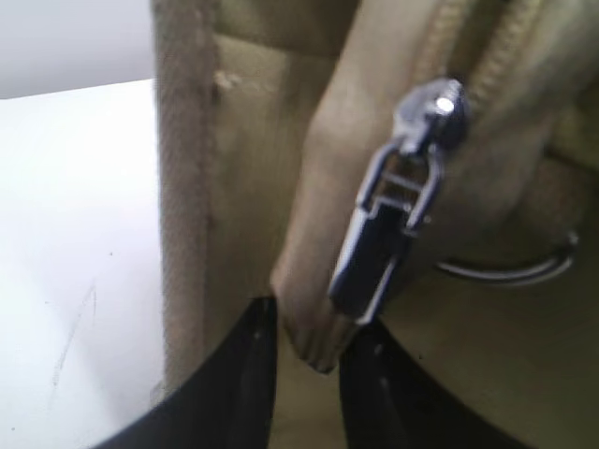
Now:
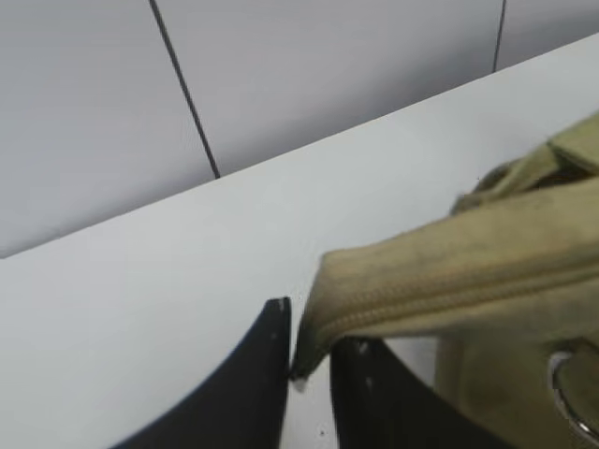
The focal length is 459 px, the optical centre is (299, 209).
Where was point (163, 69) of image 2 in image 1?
out of view
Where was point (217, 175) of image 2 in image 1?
out of view
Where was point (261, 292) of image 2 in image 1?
out of view
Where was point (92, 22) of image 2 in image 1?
out of view
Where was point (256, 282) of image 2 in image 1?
out of view
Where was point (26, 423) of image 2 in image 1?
out of view
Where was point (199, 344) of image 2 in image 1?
out of view
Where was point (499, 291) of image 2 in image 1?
moved
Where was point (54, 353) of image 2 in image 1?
out of view
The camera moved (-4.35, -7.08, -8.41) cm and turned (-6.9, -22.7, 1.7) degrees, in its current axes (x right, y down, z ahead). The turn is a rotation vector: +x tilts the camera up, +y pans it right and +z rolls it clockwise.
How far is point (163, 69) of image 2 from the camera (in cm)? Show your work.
Same point in image 1: out of view, so can't triangulate
Estimated depth ≈ 39.4 cm
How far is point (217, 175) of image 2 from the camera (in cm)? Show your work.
Same point in image 1: out of view, so can't triangulate
Estimated depth ≈ 48.1 cm
